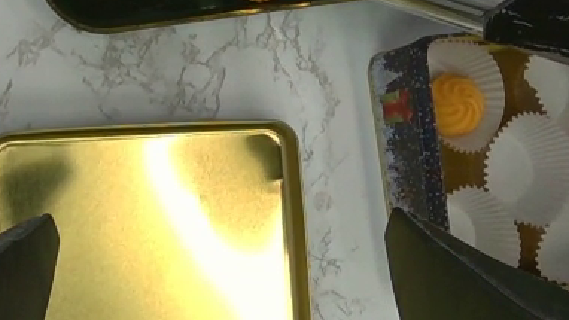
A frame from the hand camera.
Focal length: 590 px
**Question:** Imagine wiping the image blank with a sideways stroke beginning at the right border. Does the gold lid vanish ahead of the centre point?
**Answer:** No

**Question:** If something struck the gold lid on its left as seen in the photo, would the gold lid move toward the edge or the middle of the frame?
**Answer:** The middle

